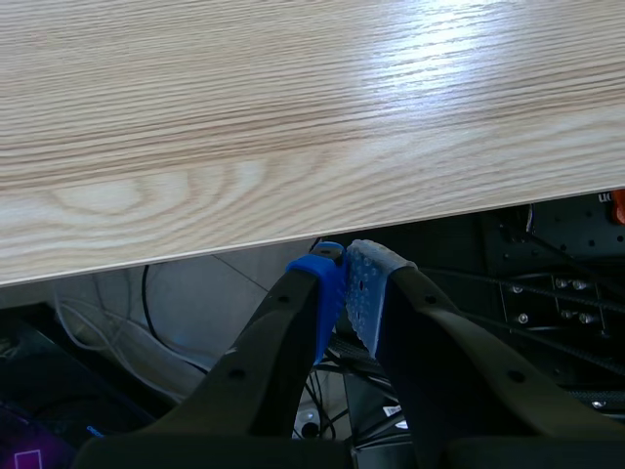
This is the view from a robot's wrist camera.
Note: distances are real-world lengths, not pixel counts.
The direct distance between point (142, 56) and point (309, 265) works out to 12.4 cm.
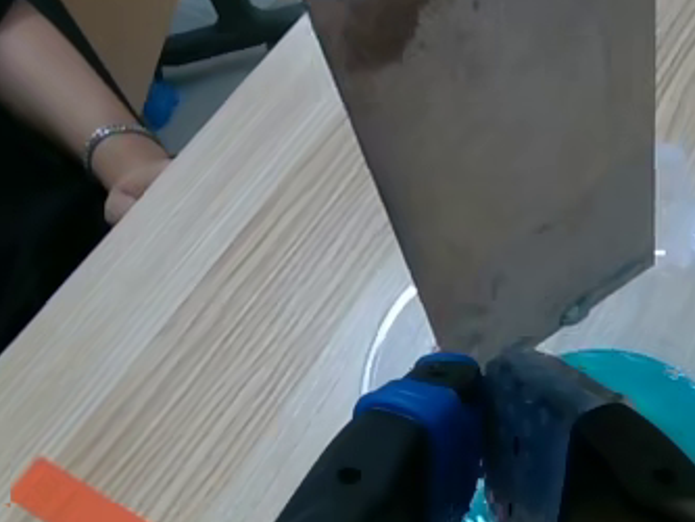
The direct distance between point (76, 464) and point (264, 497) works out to 8.8 cm.
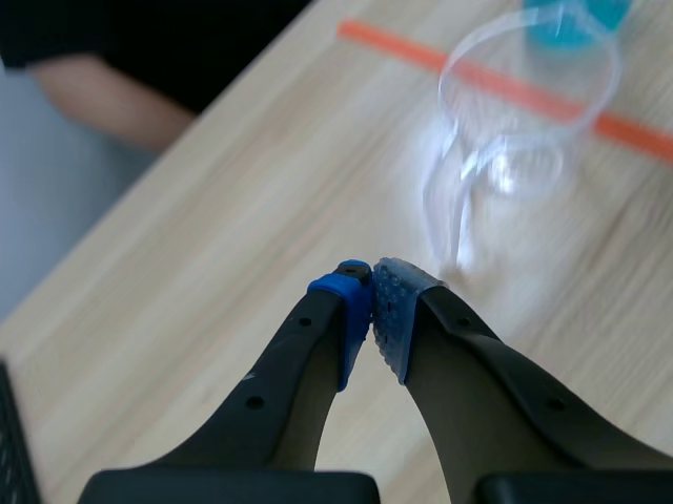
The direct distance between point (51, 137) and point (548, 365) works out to 74.5 cm.
